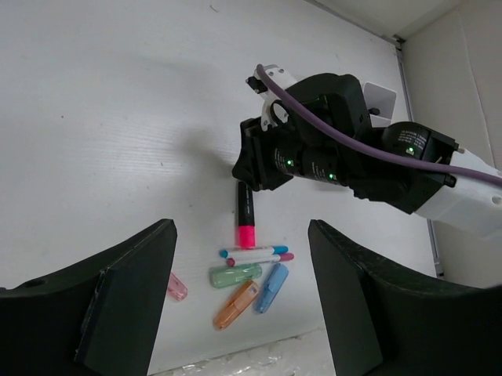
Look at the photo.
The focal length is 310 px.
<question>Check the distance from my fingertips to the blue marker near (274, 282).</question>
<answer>The blue marker near (274, 282) lies roughly 36 cm from the fingertips.</answer>
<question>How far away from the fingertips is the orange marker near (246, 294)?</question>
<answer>Measured at the fingertips, my distance to the orange marker near (246, 294) is 34 cm.</answer>
